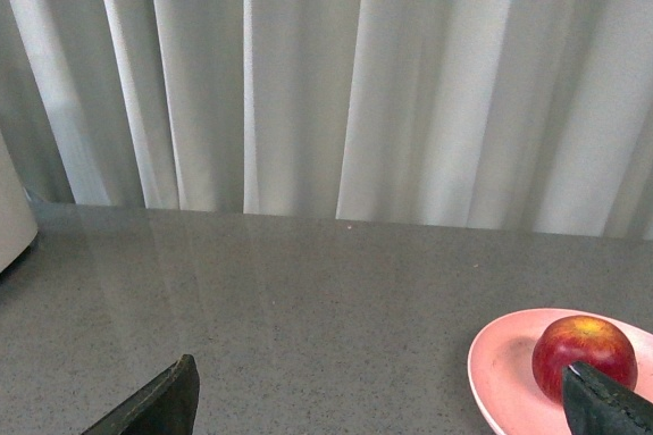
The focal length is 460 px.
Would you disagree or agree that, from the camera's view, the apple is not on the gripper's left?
agree
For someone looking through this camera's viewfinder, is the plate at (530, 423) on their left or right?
right
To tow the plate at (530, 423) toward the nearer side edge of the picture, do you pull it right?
yes
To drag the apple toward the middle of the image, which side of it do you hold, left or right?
left
